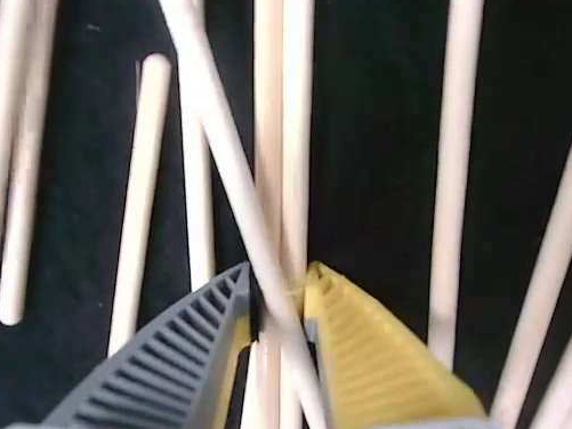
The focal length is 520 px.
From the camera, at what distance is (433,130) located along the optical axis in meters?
0.13

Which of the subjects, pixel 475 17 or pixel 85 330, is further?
pixel 85 330

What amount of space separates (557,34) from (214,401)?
0.11m

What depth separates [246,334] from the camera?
0.12m

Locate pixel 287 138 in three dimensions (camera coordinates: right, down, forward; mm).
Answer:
(0, -19, 129)

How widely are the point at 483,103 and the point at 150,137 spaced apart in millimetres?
83

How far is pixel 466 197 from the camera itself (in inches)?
5.14

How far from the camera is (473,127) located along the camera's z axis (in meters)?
0.12

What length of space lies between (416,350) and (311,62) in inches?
2.73

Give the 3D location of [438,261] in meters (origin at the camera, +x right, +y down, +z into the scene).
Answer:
(0.040, 0.012, 0.137)

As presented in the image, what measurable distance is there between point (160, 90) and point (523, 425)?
0.463 feet

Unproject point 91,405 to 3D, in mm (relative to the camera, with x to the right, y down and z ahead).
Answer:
(-32, 31, 86)

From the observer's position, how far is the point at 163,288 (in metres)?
0.15

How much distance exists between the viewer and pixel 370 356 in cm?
10.0

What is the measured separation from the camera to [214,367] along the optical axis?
0.10 m

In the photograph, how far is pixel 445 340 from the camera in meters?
0.14

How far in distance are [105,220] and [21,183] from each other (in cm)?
2.5

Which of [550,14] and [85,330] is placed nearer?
[550,14]

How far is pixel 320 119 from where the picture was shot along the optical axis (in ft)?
0.42

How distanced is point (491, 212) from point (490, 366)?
4.7cm

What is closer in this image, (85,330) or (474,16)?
(474,16)
